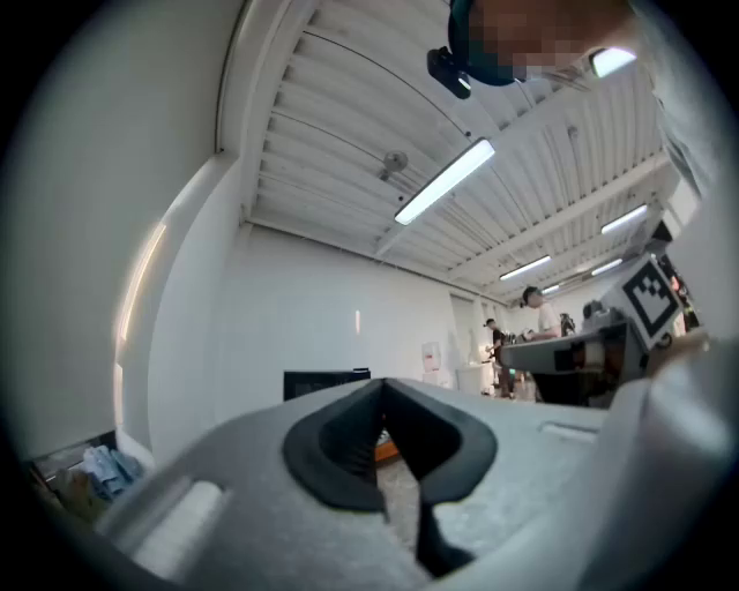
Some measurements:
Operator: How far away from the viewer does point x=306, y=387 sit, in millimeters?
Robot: Estimated at 646 millimeters.
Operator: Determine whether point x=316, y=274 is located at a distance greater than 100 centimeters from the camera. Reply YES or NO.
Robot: YES
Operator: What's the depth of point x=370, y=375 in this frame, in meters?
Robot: About 0.799 meters.
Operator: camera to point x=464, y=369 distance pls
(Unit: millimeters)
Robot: 3009 millimeters, roughly.
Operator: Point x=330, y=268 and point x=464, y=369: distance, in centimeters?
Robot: Around 305.6 centimeters, point to point.
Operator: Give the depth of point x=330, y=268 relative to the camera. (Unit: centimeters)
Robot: Approximately 243.8 centimeters.
